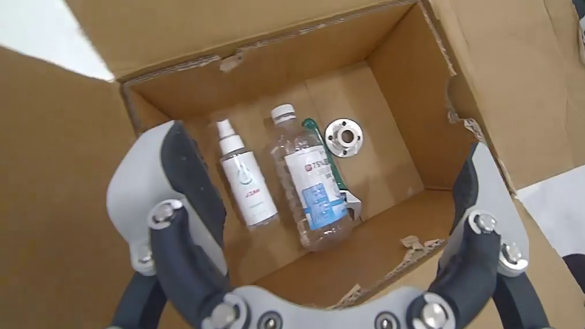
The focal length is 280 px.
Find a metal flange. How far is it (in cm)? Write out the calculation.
Location: (345, 135)
Endpoints: (342, 118), (345, 158)
Span in the image = √((345 - 342)² + (158 - 118)²) = 40 px
True span ≈ 5.7 cm
Distance from the camera = focal length × true span / span in the image = 280 × 5.7 / 40 = 39.9 cm
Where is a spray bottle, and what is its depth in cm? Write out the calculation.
Location: (242, 184)
Endpoints: (219, 120), (264, 225)
Span in the image = √((264 - 219)² + (225 - 120)²) = 114 px
True span ≈ 13.9 cm
Distance from the camera = focal length × true span / span in the image = 280 × 13.9 / 114 = 34.1 cm
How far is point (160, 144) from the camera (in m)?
0.088
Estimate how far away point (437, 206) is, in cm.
33.7
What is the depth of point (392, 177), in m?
0.415
